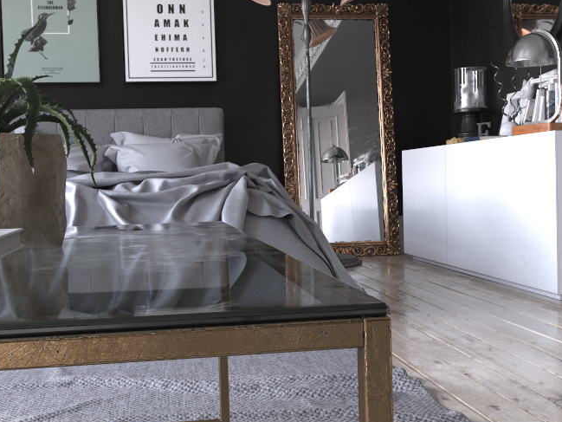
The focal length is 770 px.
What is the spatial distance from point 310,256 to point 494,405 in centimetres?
168

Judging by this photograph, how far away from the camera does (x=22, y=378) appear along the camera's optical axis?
2669 mm

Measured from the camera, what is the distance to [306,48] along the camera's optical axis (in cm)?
600

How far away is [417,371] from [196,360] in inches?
32.1

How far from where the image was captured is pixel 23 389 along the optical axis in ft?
8.24

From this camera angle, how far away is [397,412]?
2.12m

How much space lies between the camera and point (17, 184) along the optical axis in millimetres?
1225

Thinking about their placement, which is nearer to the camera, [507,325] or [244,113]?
[507,325]

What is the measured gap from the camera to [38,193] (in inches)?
49.3

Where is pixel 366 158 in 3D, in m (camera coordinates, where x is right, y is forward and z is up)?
(0.74, 6.65, 0.46)

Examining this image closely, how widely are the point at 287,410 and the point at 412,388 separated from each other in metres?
0.44

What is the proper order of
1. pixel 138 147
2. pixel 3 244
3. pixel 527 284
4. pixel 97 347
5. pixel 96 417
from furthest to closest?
pixel 138 147 → pixel 527 284 → pixel 96 417 → pixel 3 244 → pixel 97 347

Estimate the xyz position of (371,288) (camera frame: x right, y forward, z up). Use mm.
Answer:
(552, 4682, -469)

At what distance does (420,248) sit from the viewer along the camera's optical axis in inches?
234

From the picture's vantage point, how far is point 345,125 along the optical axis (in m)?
6.64

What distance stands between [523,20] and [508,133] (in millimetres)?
959

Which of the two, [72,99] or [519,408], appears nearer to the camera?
[519,408]

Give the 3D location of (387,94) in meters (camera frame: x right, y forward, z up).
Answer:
(0.93, 6.71, 1.02)

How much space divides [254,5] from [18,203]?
18.5 feet

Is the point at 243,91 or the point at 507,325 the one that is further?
the point at 243,91

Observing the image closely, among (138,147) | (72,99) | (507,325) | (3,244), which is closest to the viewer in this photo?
(3,244)

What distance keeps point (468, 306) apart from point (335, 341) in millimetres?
3467

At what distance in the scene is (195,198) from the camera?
390 cm
